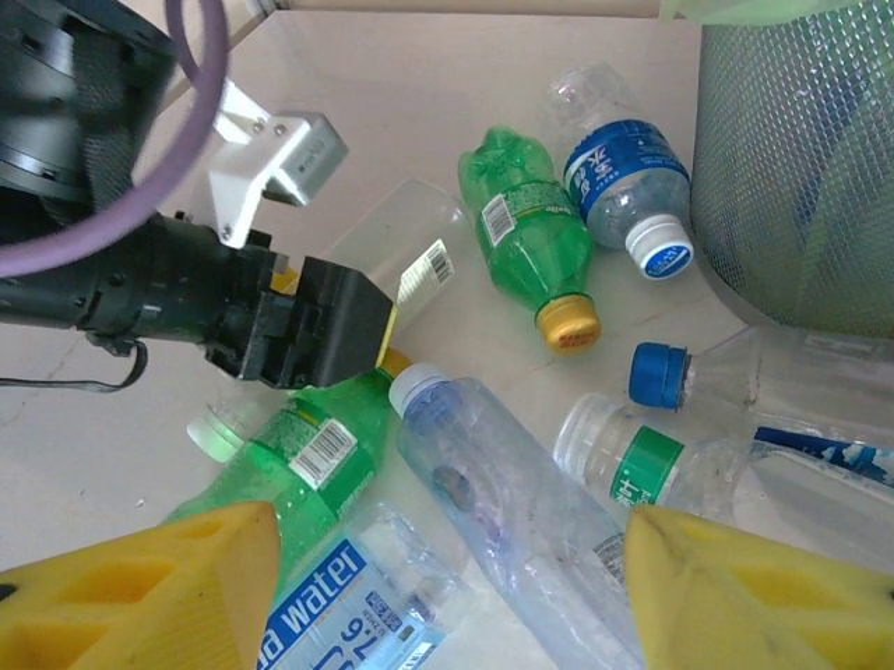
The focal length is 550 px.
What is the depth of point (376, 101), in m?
0.52
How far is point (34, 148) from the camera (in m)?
0.17
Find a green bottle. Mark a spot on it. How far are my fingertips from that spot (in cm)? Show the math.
Where the fingertips would meet: at (452, 531), depth ≈ 9.4 cm
Green bottle: at (314, 457), depth ≈ 25.5 cm
Ahead = object depth − fingertip depth = 25.5 − 9.4 = 16.1 cm
Right of the fingertips ≈ -6.2 cm
Down from the fingertips ≈ 2.3 cm
Distance = √(ahead² + right² + down²) = √(16.1² + (-6.2)² + 2.3²) = 17.4 cm
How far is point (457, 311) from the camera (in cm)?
35.1
